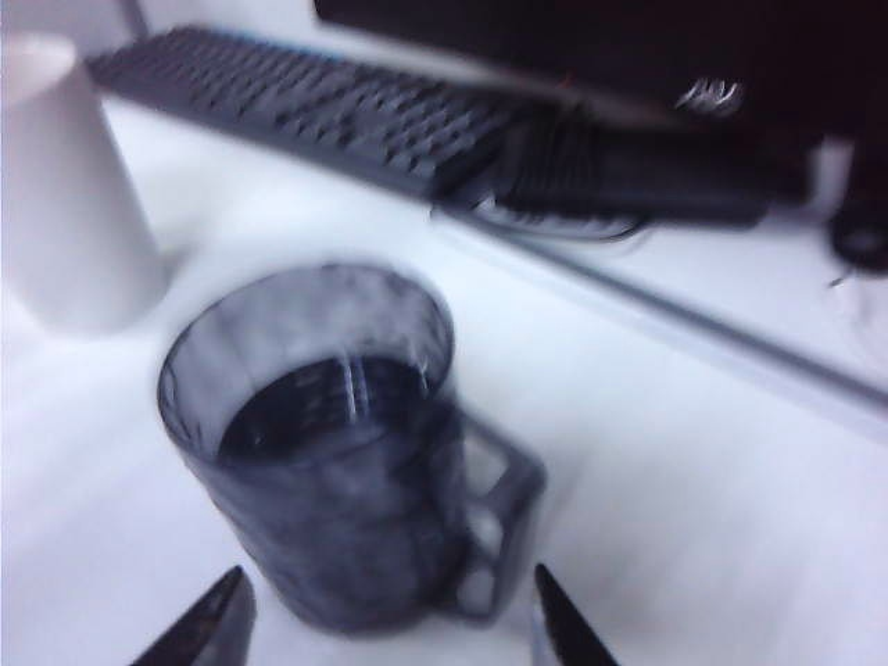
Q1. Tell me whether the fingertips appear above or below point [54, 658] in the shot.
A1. Above

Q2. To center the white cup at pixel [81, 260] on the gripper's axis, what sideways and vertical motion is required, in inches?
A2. left: 6.6, then down: 1.8

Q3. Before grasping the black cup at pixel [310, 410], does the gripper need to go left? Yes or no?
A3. Yes

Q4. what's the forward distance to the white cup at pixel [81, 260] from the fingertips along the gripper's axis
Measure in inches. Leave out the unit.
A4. 8.0

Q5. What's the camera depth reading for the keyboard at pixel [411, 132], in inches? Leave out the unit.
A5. 16.1

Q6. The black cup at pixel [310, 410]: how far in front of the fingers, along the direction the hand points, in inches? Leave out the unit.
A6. 3.9

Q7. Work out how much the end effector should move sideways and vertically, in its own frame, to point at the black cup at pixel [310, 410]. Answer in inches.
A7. left: 1.5, then down: 1.9

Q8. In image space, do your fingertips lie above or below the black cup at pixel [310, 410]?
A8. Below

